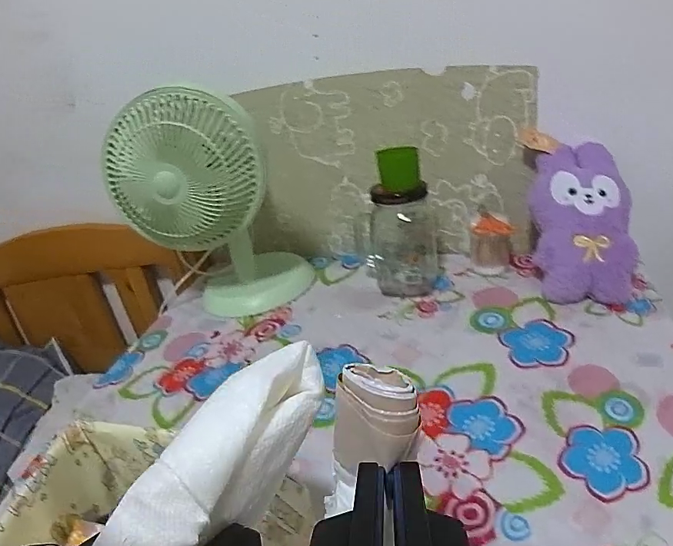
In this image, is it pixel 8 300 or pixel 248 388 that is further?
pixel 8 300

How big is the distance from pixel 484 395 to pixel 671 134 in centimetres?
47.8

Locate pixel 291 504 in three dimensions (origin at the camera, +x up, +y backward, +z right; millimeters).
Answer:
(-141, -266, -30)

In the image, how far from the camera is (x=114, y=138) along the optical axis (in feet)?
1.716

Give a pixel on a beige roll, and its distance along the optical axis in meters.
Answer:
(377,420), 0.117 meters

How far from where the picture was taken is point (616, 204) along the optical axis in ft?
1.693

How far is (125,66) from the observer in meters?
0.715

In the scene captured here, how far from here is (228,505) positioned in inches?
4.33

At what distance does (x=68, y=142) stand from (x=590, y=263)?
0.925 metres

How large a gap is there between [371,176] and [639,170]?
0.397 meters

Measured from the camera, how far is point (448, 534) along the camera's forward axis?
0.275ft

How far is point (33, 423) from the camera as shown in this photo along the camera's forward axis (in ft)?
2.707

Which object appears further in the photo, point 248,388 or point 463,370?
point 463,370

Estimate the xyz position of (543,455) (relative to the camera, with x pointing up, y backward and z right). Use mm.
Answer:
(-145, -337, 168)

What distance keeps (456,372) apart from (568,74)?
1.419ft

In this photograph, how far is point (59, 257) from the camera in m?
0.913

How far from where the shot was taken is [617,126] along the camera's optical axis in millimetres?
556

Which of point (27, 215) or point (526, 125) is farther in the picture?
point (27, 215)
